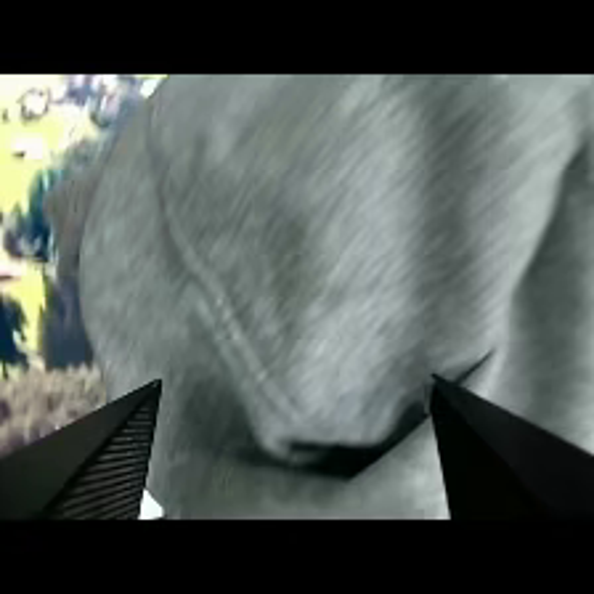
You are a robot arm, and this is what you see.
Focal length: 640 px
Along the camera's viewing axis, the surface at <35, 118> is 27.1 cm out.
